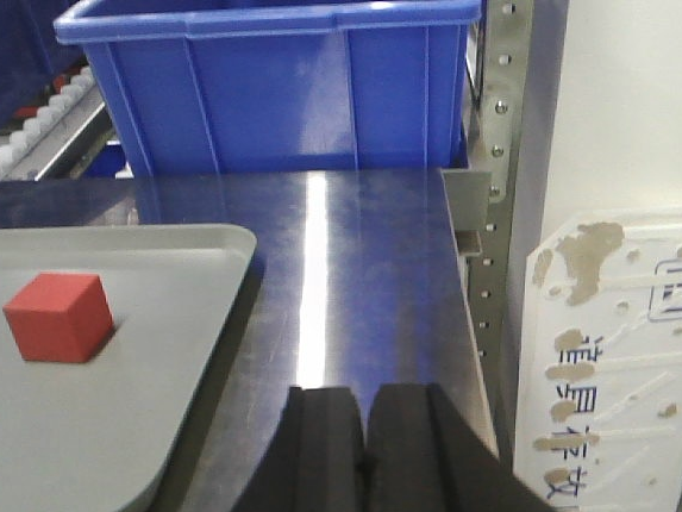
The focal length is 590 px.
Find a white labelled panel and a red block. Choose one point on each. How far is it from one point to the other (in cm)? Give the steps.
White labelled panel: pixel (614, 370), depth ≈ 92.1 cm
Red block: pixel (58, 314), depth ≈ 30.4 cm
Difference in the image plane ≈ 56.1 cm
Depth difference = 92.1 - 30.4 = 61.7 cm
Straight-line distance = sqrt(difference in the image plane^2 + depth difference^2) = sqrt(56.1^2 + 61.7^2) = 83.4 cm
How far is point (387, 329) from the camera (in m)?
0.343
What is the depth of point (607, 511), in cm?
106.8
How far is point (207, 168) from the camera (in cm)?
57.1
